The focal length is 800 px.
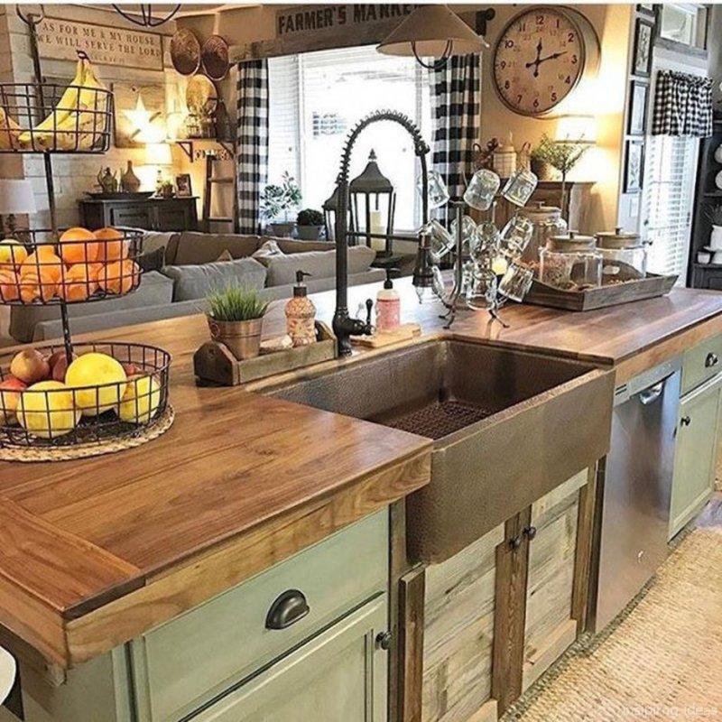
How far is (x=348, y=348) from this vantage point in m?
2.04

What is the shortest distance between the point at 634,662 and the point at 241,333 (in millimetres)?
1554

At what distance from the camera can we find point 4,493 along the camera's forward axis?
120 centimetres

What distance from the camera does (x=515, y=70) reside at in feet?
19.4

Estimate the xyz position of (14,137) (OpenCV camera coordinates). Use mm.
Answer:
(-586, -378, 1359)

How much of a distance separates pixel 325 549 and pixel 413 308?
5.12ft

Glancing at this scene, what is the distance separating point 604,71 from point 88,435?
16.9 ft

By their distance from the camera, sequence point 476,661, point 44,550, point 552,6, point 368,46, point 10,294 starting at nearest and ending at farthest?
1. point 44,550
2. point 10,294
3. point 476,661
4. point 552,6
5. point 368,46

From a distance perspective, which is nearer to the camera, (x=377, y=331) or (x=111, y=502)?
(x=111, y=502)

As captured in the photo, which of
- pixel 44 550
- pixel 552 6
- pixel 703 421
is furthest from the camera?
pixel 552 6

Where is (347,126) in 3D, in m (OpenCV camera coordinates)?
(-0.13, -2.13, 7.31)

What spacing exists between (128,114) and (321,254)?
13.5ft

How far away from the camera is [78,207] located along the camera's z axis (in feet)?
25.2

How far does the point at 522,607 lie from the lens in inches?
76.1

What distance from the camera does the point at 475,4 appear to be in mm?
6023

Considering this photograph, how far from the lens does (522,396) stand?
2.23 meters

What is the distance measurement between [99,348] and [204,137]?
6.47 m

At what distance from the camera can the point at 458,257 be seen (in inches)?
100.0

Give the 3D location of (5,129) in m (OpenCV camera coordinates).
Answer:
(-0.60, -0.39, 1.35)

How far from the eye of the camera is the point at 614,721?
213cm

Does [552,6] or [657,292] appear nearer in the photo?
[657,292]

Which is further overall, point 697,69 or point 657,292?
point 697,69

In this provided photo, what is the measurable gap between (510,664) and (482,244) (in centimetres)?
131
